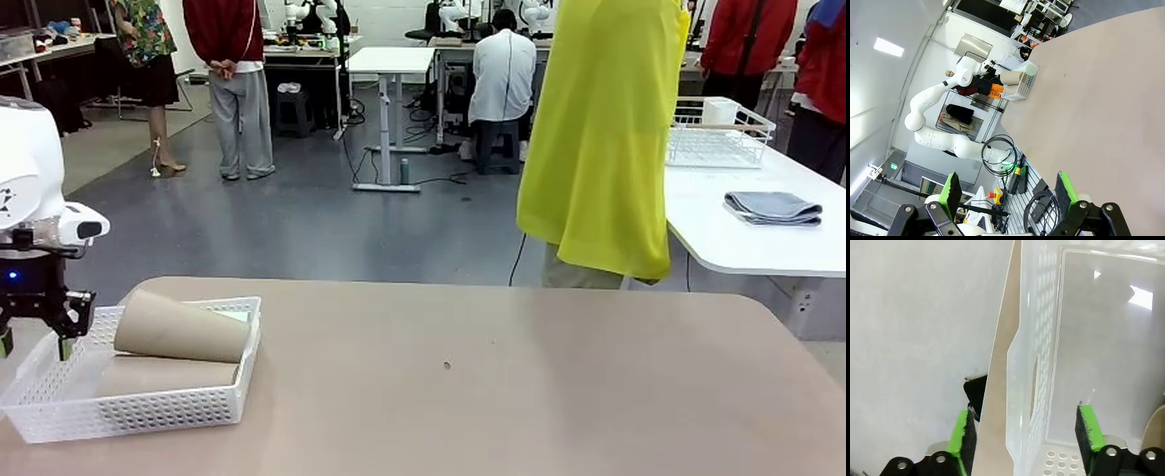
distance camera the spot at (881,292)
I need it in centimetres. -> 127.1
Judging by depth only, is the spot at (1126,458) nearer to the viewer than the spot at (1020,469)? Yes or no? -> yes
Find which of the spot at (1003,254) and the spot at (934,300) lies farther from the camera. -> spot at (934,300)
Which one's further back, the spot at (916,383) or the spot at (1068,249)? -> spot at (916,383)
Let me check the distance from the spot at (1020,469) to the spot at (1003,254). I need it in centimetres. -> 92.6
